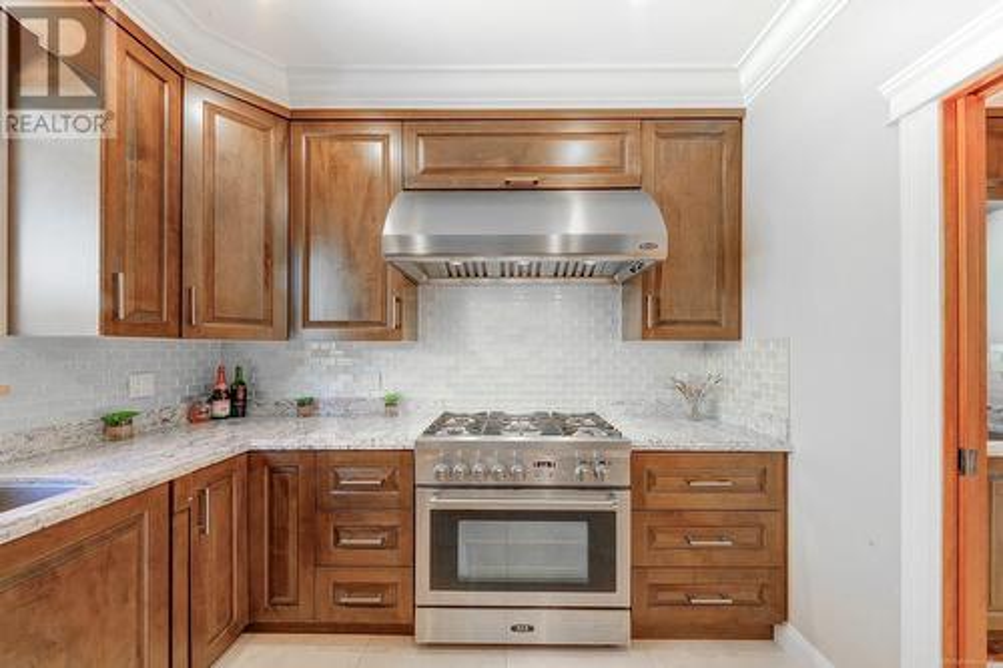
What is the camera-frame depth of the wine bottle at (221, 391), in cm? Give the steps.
Edge pixels: (220, 364), (219, 419)
Physical size parallel to the image plane ≈ 28.7 cm
Apparent size = √((220 - 219)² + (419 - 364)²) = 55 px
Focal length ≈ 530 px
Depth = focal length × physical size / apparent size = 530 × 28.7 / 55 = 276.6 cm
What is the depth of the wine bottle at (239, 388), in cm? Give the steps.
Edge pixels: (238, 365), (238, 417)
Physical size parallel to the image plane ≈ 27.9 cm
Apparent size = 417 - 365 = 52 px
Depth = focal length × physical size / apparent size = 530 × 27.9 / 52 = 284.4 cm
